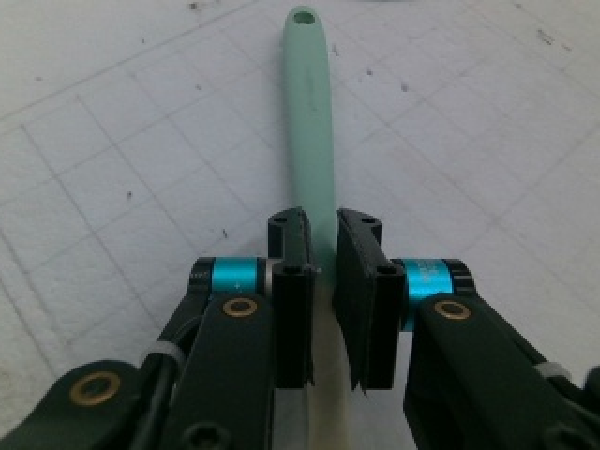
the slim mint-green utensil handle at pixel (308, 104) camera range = 13.5cm
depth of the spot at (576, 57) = 17.2cm
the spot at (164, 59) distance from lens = 14.5cm
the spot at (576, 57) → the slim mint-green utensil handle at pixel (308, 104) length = 12.1cm
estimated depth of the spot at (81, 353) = 9.8cm
